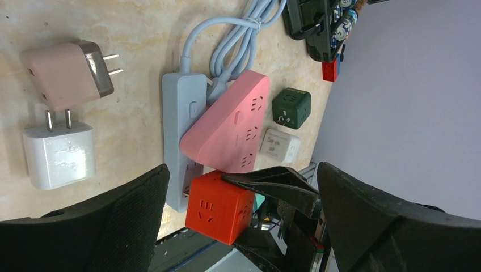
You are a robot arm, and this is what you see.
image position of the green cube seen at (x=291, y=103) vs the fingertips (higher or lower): Higher.
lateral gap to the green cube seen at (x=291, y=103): 8.6 cm right.
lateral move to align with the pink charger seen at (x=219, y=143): 2.8 cm left.
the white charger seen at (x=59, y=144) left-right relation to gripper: Left.
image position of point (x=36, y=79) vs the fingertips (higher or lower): Higher.
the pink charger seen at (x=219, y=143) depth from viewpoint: 27.6 cm.
